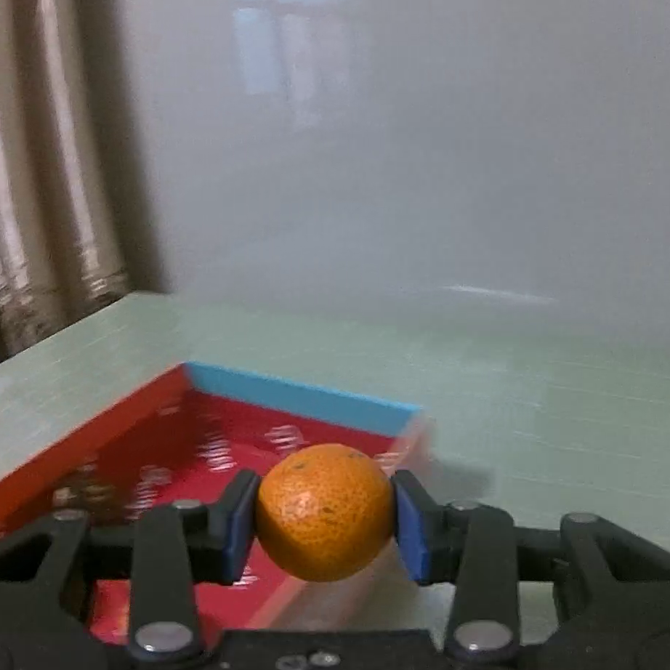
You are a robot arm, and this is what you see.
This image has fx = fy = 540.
1. how wide the orange fruit is?
A: 5 cm B: 10 cm C: 3 cm
C: 3 cm
2. Camera-wise, the box or the orange fruit, which is closer?
A: the box B: the orange fruit
B: the orange fruit
